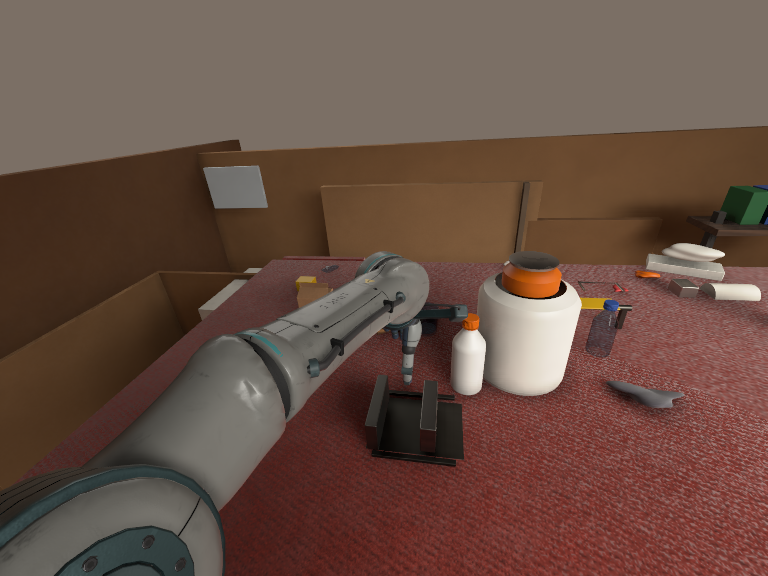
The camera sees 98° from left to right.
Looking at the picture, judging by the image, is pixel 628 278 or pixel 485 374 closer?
pixel 485 374

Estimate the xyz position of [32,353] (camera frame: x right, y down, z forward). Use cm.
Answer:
(-135.4, 25.2, 128.2)

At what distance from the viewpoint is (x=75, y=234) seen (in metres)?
1.633

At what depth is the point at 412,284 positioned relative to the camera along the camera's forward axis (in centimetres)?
38.7

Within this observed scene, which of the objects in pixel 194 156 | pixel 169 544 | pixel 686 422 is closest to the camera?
pixel 169 544

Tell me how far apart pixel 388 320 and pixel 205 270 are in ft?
8.452

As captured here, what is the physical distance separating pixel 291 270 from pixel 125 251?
1.223m

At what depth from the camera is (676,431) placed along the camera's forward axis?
61.3cm

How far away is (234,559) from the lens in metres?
0.474

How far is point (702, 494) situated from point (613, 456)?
116 mm

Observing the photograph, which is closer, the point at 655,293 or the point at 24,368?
the point at 655,293

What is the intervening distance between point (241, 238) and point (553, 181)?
2.297 metres

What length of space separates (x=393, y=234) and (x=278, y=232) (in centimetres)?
99.4

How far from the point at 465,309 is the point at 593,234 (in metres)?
1.894

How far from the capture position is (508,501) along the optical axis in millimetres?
522

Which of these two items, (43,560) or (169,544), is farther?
(169,544)

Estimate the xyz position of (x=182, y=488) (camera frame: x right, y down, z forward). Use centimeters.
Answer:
(-8.6, 8.5, 14.1)

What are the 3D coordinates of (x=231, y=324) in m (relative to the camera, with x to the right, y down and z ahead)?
(-0.468, 0.112, 1.022)

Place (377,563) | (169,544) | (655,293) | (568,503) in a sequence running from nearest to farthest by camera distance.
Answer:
(169,544) → (377,563) → (568,503) → (655,293)

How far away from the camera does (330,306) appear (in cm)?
28.9

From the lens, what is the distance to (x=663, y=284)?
1.086 meters

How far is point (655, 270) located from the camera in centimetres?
117.2

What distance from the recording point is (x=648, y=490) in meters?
0.524
